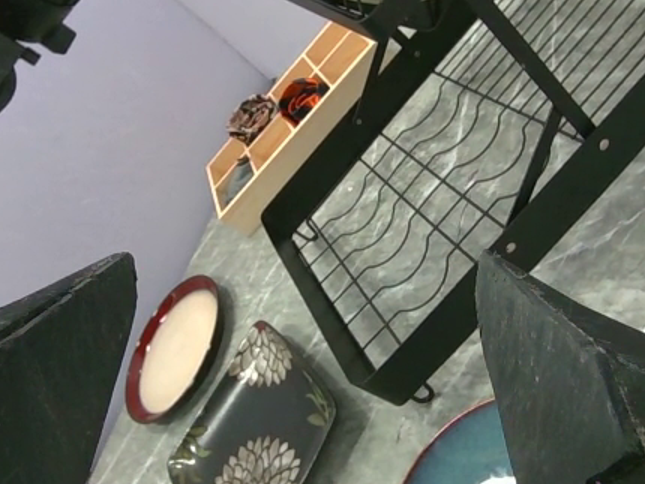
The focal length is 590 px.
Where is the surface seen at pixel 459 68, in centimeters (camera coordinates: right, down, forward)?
(15.3, -19.5, 64.6)

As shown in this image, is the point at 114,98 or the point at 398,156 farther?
the point at 114,98

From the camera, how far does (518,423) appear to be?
0.12 meters

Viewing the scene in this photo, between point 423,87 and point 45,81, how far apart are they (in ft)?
1.80

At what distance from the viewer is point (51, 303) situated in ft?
0.35

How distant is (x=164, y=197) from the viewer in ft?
3.11

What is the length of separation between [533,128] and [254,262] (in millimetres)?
399

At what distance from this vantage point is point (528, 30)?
595mm

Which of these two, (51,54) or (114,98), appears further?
(114,98)

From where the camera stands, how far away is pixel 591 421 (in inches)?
3.31

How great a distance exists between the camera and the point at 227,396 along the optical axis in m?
0.65

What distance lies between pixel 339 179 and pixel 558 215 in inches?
11.70

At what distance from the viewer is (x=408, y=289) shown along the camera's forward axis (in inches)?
21.17

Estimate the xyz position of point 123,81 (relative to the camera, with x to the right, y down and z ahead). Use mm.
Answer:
(-313, -252, 909)

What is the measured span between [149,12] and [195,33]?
0.09m

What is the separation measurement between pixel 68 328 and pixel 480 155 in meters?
0.50

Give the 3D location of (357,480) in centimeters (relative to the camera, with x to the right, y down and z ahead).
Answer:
(2.9, 19.3, 49.3)

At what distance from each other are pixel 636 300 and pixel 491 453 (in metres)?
0.14

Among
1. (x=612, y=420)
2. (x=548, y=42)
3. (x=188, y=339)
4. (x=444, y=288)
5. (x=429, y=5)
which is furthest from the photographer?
(x=188, y=339)

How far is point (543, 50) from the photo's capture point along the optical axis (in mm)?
564

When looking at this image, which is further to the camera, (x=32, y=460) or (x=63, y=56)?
(x=63, y=56)

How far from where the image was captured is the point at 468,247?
1.676 feet

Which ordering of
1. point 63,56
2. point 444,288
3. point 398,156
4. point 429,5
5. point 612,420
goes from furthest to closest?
1. point 63,56
2. point 398,156
3. point 444,288
4. point 429,5
5. point 612,420
